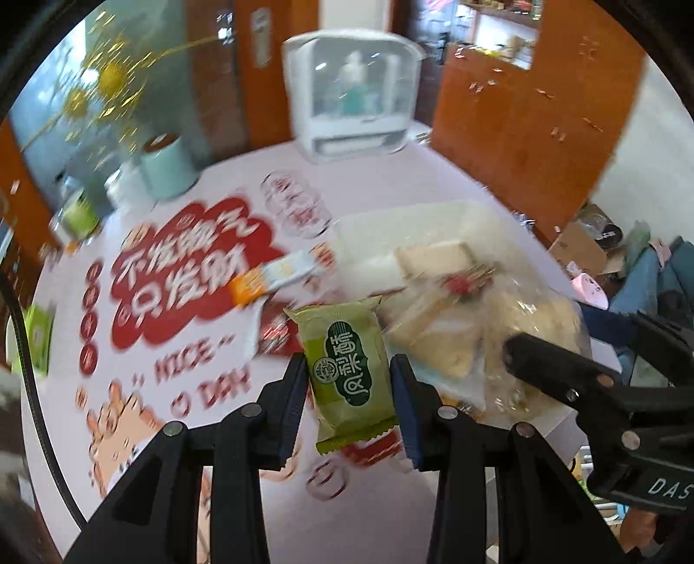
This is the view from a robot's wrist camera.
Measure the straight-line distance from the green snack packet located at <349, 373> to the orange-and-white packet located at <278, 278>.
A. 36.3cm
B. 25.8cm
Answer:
B. 25.8cm
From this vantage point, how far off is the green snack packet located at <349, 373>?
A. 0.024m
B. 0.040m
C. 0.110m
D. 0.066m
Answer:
C. 0.110m
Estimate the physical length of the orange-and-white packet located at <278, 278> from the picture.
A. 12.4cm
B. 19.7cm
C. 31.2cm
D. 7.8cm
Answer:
A. 12.4cm
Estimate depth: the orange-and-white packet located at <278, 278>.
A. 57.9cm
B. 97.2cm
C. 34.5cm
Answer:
C. 34.5cm
